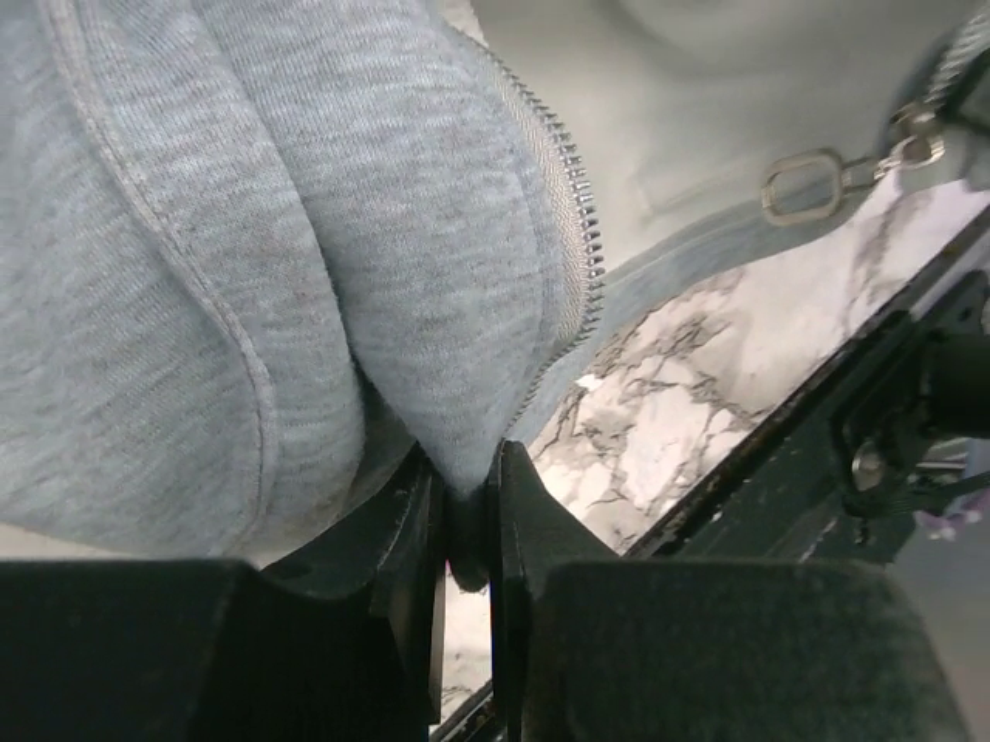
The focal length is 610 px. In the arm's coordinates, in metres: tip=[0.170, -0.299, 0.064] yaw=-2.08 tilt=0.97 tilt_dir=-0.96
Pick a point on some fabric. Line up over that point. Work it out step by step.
Fabric: at (327, 263)
Where the gripper would land: (387, 432)
Gap right in the image ≈ -0.046 m
Gap up in the image ≈ 0.039 m
Image right, in the arm's axes = (cos(yaw), sin(yaw)) = (cos(-2.08), sin(-2.08)) = (-0.487, -0.873)
Image up, in the arm's axes = (-sin(yaw), cos(yaw)) = (0.873, -0.487)
Move = gap right * image right + gap up * image up = -0.046 * (-0.487, -0.873) + 0.039 * (0.873, -0.487) = (0.056, 0.021) m
Target = tip + move = (0.170, -0.299) + (0.056, 0.021) = (0.226, -0.278) m
Length of the move = sqrt(0.056^2 + 0.021^2) = 0.060 m
Lined up to begin with (within 0.02 m)? 0.060 >= 0.02, so no
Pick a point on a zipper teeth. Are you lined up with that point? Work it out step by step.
Zipper teeth: at (588, 234)
Where the gripper would land: (387, 432)
Gap right in the image ≈ 0.000 m
Gap up in the image ≈ 0.047 m
Image right, in the arm's axes = (cos(yaw), sin(yaw)) = (cos(-2.08), sin(-2.08)) = (-0.487, -0.873)
Image up, in the arm's axes = (-sin(yaw), cos(yaw)) = (0.873, -0.487)
Move = gap right * image right + gap up * image up = 0.000 * (-0.487, -0.873) + 0.047 * (0.873, -0.487) = (0.041, -0.023) m
Target = tip + move = (0.170, -0.299) + (0.041, -0.023) = (0.211, -0.322) m
Length of the move = sqrt(0.041^2 + (-0.023)^2) = 0.047 m
Lined up (within 0.02 m)? 0.047 >= 0.02, so no
